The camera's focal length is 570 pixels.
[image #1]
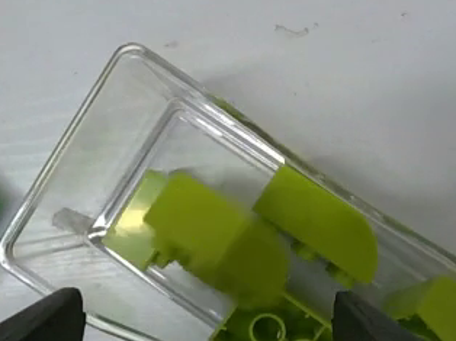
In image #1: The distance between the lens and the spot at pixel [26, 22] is 9.6in.
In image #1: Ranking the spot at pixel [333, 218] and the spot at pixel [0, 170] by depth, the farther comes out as the spot at pixel [0, 170].
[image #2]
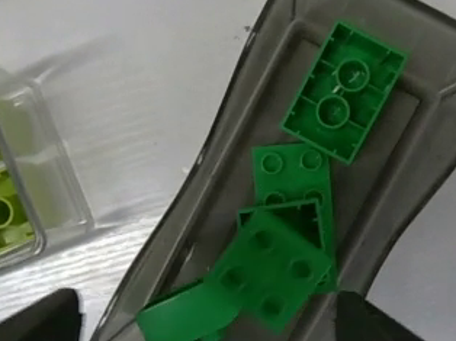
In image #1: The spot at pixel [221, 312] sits 9.0in from the camera.
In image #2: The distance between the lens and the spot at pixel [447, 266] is 9.6in.
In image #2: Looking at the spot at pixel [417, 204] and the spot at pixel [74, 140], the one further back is the spot at pixel [74, 140].
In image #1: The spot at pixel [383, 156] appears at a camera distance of 8.8in.
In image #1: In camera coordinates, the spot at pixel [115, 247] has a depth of 9.0in.
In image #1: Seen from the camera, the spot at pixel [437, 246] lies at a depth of 8.7in.
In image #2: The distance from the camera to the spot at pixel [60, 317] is 5.2in.
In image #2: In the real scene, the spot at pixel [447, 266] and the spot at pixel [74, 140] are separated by 6.8in, point to point.
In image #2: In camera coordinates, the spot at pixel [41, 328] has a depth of 4.7in.
